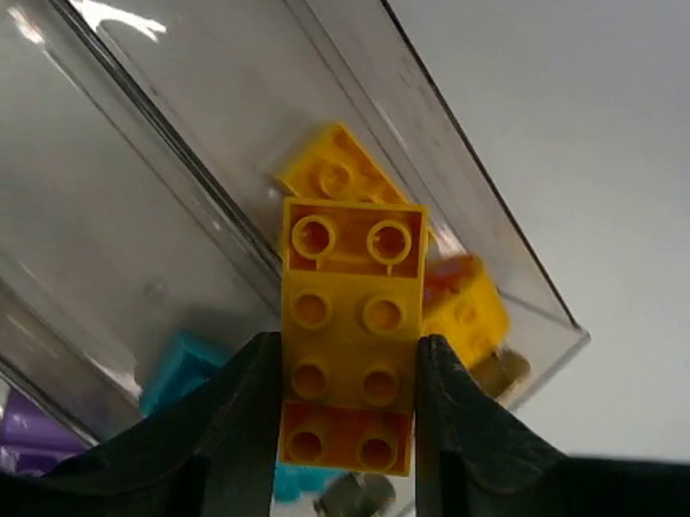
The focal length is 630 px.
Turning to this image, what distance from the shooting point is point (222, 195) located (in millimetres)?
247

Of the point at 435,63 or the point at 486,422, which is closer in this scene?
the point at 486,422

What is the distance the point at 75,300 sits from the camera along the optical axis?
0.236 m

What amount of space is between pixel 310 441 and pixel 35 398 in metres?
0.128

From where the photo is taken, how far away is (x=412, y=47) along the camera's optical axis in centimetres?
26.3

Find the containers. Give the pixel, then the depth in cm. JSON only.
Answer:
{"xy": [163, 61], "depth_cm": 23.0}

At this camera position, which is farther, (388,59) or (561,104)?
(561,104)

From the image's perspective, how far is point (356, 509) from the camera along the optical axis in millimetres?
251

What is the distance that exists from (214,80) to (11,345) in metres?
0.123

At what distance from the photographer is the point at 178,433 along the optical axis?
0.087m

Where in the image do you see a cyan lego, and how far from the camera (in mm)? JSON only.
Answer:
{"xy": [187, 364], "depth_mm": 232}

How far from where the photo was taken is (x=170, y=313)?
25.0 cm

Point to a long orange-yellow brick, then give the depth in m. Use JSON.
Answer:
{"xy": [352, 316], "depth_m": 0.137}

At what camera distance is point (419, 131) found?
27.2cm

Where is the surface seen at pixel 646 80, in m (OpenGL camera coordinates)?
(0.152, 0.090, -0.311)

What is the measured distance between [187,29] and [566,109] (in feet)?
0.580

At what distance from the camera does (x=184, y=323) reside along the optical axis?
0.253 metres

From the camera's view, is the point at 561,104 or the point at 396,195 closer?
the point at 396,195

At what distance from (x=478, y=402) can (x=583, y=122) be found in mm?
242

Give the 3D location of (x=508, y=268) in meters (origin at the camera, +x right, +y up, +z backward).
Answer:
(0.081, -0.005, -0.305)
